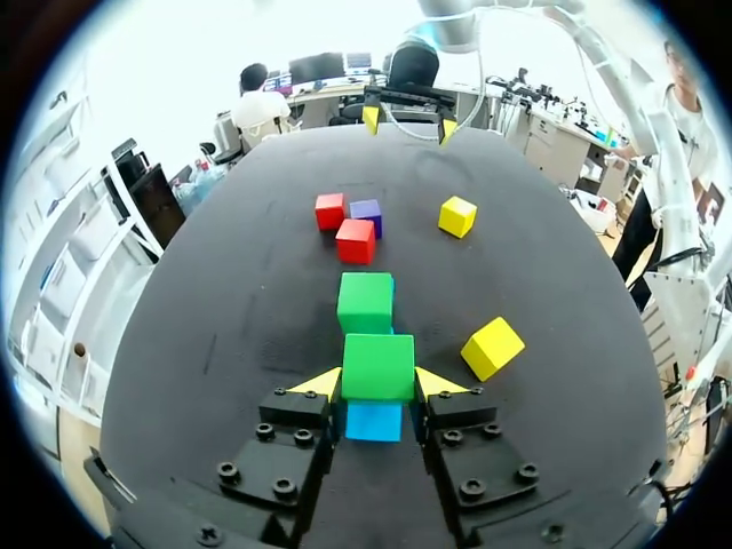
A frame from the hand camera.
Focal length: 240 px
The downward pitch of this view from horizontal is 49°.
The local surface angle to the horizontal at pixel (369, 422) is 4°.
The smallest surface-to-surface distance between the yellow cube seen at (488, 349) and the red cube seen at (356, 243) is 4.6 inches.
